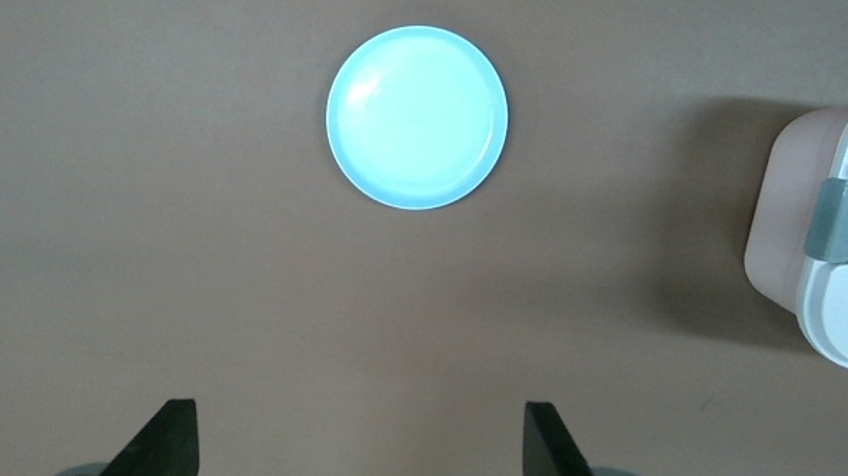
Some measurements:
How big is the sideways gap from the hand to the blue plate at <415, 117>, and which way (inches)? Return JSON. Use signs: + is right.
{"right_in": 1.2}
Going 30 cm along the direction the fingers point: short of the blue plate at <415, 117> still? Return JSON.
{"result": true}
